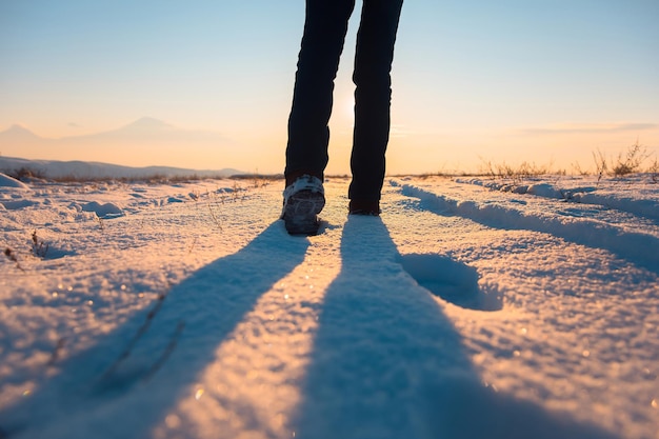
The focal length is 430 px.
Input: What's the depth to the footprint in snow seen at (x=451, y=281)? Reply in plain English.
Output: In this image, the depth of the footprint in snow seen at (x=451, y=281) is roughly 0.928 metres.
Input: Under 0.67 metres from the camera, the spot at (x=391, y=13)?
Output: Nope.
